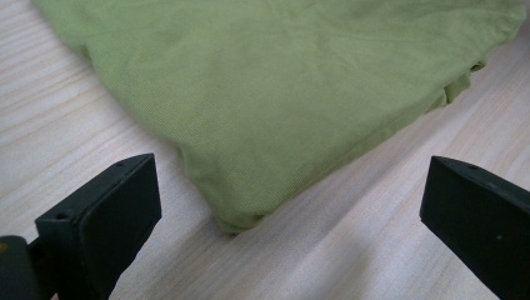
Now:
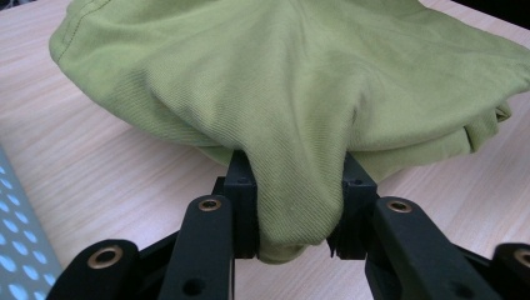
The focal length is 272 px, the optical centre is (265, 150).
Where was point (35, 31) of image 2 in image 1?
out of view
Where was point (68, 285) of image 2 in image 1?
on the gripper
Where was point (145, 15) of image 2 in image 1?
out of view
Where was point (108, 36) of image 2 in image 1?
out of view
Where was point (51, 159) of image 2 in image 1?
out of view
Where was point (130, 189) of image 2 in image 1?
[24, 98]
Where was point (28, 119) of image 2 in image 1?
out of view
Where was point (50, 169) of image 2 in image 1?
out of view
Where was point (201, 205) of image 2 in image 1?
on the gripper
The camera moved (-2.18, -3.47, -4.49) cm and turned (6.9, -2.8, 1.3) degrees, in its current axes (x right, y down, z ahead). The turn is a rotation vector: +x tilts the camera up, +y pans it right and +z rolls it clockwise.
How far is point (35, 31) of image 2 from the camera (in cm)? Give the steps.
In image 1: out of view, so can't triangulate
Depth by eye ≈ 30.0 cm
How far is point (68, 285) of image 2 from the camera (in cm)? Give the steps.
In image 1: it moves with the camera, so can't triangulate
Depth by eye ≈ 5.1 cm
